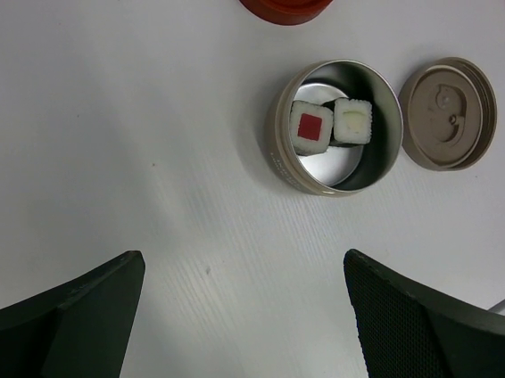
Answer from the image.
How far is the red lid at (284, 12) in front of your fingers, counting only the gripper's forward direction? A rough figure will do.
=> About 25 cm.
How far must I translate sideways so my jaws align with the brown lid at (446, 98)? A rough figure will do.
=> My estimate is 22 cm right.
What's the depth of the brown lid at (446, 98) in this frame? A rough figure will do.
=> 37 cm or so.
how much further does the gripper need to advance to be level with the sushi roll at (310, 119)
A rough figure will do.
=> Looks like 17 cm.
